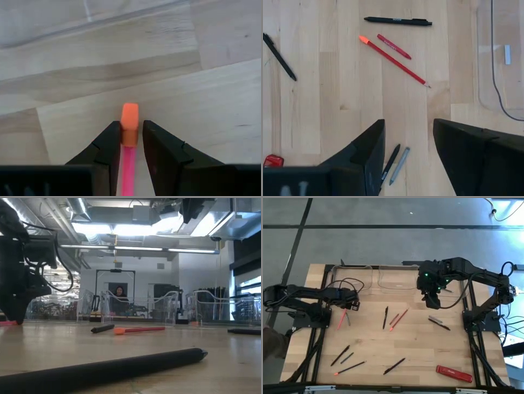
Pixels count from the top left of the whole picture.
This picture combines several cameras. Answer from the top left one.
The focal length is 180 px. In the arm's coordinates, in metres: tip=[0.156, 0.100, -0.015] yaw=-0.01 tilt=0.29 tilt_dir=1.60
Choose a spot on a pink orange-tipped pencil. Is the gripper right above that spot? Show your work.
Pink orange-tipped pencil: pixel (128, 135)
Spot straight below the gripper: (130, 130)
Gap right in the image ≈ -0.002 m
Gap up in the image ≈ -0.002 m
Image right, in the arm's axes = (cos(yaw), sin(yaw)) = (cos(-0.01), sin(-0.01)) = (1.000, -0.010)
Image up, in the arm's axes = (-sin(yaw), cos(yaw)) = (0.010, 1.000)
Move = gap right × image right + gap up × image up = -0.002 × (1.000, -0.010) + (-0.002) × (0.010, 1.000) = (-0.002, -0.002) m
Goal = tip + move = (0.156, 0.100) + (-0.002, -0.002) = (0.154, 0.098) m
Length of the move = √((-0.002)² + (-0.002)²) = 0.003 m
Lined up (within 0.02 m)? 0.003 < 0.02, so yes
